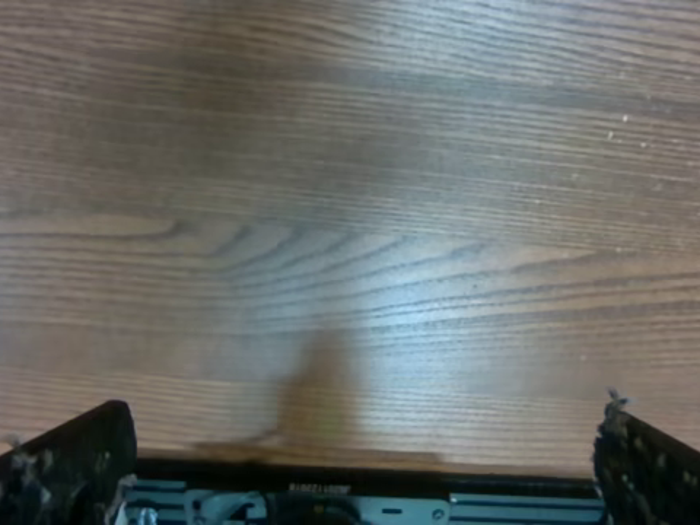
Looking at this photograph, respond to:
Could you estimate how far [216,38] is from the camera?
23.6cm

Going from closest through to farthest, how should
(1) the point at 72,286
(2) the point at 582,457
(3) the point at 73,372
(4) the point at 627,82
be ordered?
(4) the point at 627,82 → (1) the point at 72,286 → (3) the point at 73,372 → (2) the point at 582,457

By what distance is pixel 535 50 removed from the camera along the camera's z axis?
233 mm

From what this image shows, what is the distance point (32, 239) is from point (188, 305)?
0.321 feet

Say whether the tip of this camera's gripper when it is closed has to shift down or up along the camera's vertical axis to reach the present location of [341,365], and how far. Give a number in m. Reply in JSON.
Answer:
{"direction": "down", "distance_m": 0.037}

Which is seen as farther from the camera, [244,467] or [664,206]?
[244,467]

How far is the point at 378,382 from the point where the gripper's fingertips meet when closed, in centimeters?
24.7

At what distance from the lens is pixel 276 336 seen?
31.9 cm

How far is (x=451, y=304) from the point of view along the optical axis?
30.3 cm

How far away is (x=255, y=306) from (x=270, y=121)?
0.118 meters

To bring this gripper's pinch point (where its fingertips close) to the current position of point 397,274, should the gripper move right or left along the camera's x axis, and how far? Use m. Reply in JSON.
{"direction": "right", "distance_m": 0.026}

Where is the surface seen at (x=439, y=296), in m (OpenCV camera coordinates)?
(0.058, 0.022, 0.301)

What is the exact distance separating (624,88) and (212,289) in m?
0.262

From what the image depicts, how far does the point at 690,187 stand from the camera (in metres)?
0.262

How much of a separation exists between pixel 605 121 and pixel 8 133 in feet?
1.056

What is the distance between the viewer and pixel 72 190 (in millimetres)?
276

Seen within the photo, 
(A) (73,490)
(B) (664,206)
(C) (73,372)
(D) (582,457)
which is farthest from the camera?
(D) (582,457)

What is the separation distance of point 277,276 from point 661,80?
0.238 meters

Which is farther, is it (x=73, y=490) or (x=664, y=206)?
(x=664, y=206)

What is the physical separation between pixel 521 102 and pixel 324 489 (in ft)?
0.973

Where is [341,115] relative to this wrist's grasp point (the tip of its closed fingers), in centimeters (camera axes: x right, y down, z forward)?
(-0.8, -11.2, 15.7)

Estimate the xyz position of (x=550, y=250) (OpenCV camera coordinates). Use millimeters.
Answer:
(123, -8, 284)

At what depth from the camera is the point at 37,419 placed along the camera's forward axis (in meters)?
0.363

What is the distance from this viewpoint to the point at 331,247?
287 millimetres

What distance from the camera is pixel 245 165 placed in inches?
10.44

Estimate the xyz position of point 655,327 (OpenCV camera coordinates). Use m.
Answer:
(0.206, 0.044, 0.308)

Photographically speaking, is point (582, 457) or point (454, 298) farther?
point (582, 457)
